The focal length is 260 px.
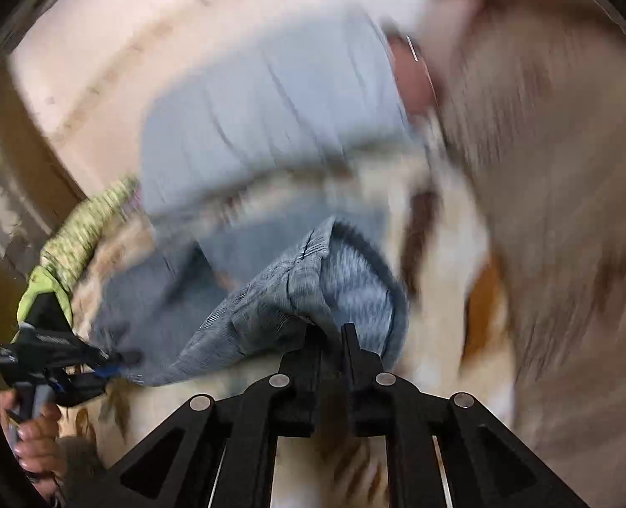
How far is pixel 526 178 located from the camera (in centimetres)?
20.3

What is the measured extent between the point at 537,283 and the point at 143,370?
0.510 meters

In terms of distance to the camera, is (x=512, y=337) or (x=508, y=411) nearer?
(x=508, y=411)

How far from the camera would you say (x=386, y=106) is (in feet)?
1.306

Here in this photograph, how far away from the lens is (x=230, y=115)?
46.1cm

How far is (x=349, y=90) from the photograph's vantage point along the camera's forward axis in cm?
40.4

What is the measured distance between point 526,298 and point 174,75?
105.6 cm

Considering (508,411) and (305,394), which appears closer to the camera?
(305,394)

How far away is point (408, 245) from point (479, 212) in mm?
120

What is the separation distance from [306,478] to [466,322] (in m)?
0.228

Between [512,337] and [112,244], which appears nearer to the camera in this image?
[512,337]

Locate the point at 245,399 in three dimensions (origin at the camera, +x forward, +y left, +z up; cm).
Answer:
(6.6, 2.1, -4.3)

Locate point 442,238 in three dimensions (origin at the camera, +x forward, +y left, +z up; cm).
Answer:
(31.2, -17.1, 2.2)

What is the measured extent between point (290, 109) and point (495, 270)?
1.410 ft

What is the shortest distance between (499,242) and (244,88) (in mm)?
537

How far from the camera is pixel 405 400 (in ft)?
0.204

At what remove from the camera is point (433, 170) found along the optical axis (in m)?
0.392

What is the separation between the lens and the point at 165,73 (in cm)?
62.4

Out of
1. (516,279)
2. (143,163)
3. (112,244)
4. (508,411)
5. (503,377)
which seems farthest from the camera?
(112,244)

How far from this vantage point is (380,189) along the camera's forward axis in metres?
0.412

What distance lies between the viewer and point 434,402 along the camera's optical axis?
0.063m

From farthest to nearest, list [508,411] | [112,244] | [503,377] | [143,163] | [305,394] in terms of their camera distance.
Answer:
[112,244], [143,163], [503,377], [508,411], [305,394]

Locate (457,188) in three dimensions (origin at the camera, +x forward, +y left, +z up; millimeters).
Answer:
(350, -224, 104)
